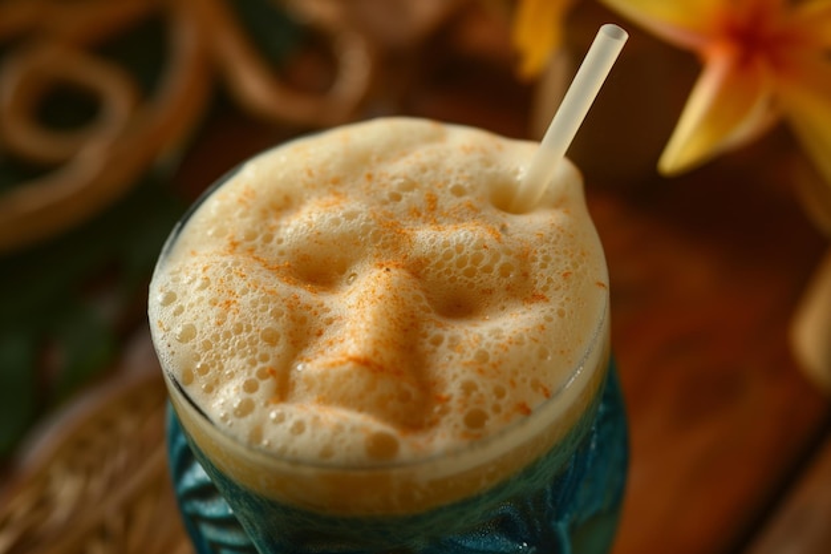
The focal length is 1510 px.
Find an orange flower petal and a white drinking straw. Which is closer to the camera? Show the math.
Orange flower petal: pixel (720, 114), depth ≈ 35.4 cm
White drinking straw: pixel (570, 116), depth ≈ 27.3 cm
Comparison: 27.3 < 35.4
Closer to the camera: white drinking straw
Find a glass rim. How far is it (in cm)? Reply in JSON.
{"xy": [463, 451], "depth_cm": 24.3}
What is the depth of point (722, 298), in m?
0.416
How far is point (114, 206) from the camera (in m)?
0.453
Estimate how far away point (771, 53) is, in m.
0.360
